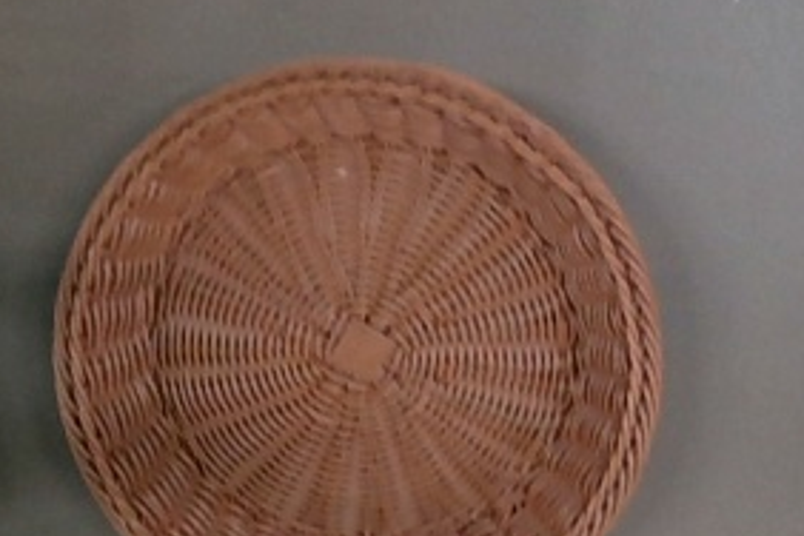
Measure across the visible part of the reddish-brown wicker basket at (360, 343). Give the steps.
Actual size ≈ 29.2 cm
Edges: (55, 353), (660, 353)
Size in the image = 660 − 55 = 605 px
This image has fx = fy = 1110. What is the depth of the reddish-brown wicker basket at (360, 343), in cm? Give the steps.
Depth = focal length × actual size ÷ size in the image = 1110 × 29.2 ÷ 605 = 53.6 cm
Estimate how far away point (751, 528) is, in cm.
59.7
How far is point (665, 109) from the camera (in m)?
0.554
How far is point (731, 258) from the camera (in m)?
0.568
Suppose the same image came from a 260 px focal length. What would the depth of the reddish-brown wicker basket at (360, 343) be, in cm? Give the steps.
Depth = focal length × actual size ÷ size in the image = 260 × 29.2 ÷ 605 = 12.5 cm
